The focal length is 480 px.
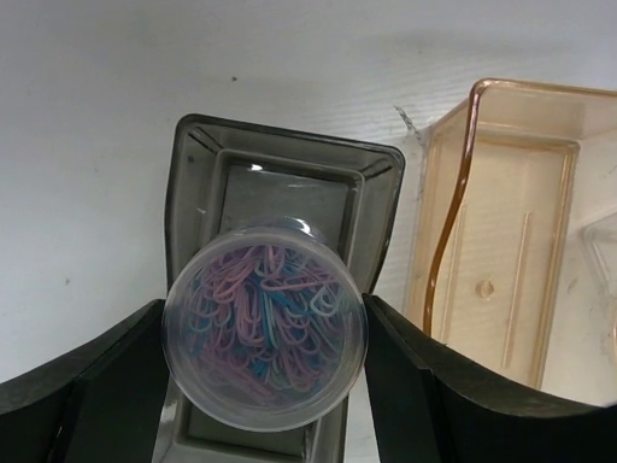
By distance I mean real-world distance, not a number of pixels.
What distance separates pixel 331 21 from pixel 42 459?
0.690ft

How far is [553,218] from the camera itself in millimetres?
231

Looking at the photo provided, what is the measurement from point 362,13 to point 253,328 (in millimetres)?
157

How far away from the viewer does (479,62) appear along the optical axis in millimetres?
226

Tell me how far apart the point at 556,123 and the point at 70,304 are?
0.23 m

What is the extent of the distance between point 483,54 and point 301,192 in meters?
0.10

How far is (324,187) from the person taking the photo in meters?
0.23

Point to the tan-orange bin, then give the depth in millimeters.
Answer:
(506, 232), 231 millimeters

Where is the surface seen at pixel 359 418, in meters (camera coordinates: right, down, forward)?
(0.025, 0.093, 0.235)

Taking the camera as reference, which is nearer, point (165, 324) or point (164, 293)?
point (165, 324)

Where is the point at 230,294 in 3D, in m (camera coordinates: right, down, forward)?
(-0.024, 0.019, 0.145)

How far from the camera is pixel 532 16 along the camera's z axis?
22.6 centimetres

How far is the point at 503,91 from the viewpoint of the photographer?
0.539 ft

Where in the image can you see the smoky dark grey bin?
(205, 165)

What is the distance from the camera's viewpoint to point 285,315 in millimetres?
147

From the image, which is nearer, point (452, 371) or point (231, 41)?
point (452, 371)

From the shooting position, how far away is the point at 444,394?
76 millimetres

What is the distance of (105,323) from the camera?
228 millimetres

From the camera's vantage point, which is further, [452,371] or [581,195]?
[581,195]
